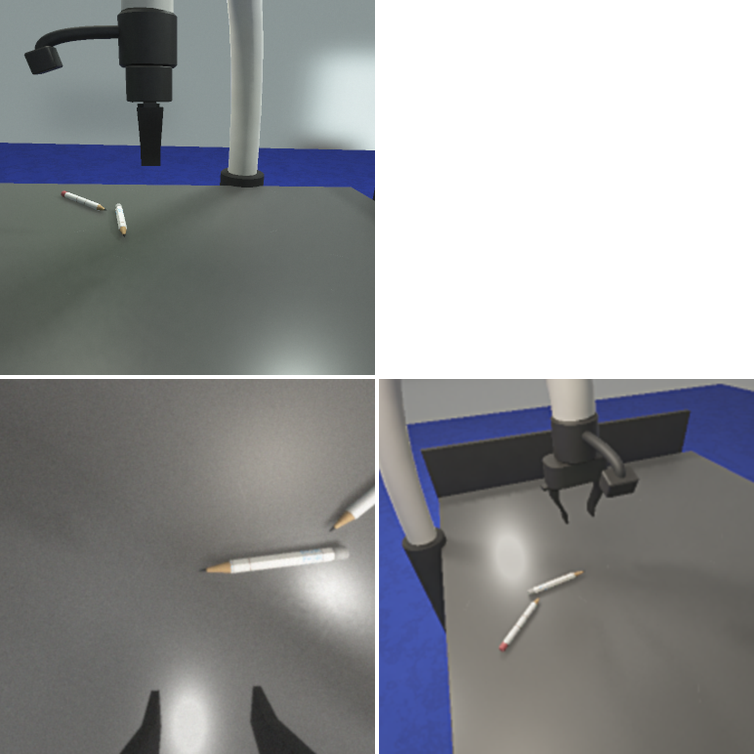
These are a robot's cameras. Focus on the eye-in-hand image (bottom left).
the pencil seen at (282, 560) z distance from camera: 0.207 m
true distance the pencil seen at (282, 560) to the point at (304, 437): 0.090 m
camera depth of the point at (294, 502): 0.201 m
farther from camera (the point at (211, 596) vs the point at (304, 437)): the point at (211, 596)
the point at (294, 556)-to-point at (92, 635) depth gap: 0.038 m
